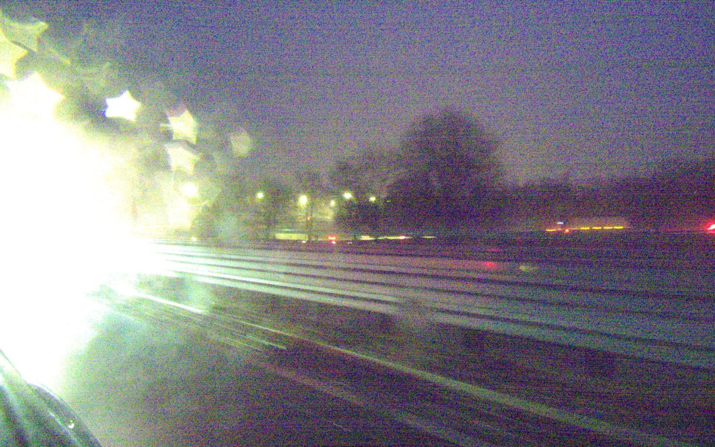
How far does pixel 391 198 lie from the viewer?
3399 centimetres

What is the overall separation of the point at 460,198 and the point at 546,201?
36.9 m

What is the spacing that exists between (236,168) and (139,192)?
24812mm

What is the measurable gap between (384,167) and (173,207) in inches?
1620

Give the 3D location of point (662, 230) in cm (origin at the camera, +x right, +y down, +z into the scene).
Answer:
(1080, 29, 1292)

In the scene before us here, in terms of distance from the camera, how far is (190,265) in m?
6.70

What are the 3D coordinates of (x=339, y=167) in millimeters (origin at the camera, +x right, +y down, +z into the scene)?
(-1252, -5503, 38687)

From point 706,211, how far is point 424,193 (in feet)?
122

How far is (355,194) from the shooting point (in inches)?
1557

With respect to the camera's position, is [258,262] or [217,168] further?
[217,168]

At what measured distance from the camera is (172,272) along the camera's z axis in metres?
7.21

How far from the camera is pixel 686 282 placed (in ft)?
7.89

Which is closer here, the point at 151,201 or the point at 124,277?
the point at 124,277

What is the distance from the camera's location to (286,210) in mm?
53897

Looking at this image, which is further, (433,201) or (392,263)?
(433,201)

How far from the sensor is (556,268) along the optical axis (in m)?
2.90

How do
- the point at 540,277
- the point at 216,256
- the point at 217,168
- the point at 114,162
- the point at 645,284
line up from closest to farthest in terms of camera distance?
the point at 645,284 < the point at 540,277 < the point at 216,256 < the point at 114,162 < the point at 217,168

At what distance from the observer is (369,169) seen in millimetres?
38869

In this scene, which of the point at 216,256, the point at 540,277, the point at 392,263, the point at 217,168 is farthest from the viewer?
the point at 217,168

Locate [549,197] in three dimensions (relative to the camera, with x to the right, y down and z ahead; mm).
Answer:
(33893, -4106, 63606)

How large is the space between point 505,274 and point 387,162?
32993mm

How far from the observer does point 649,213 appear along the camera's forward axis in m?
57.2

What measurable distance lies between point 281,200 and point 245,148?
21.9 meters
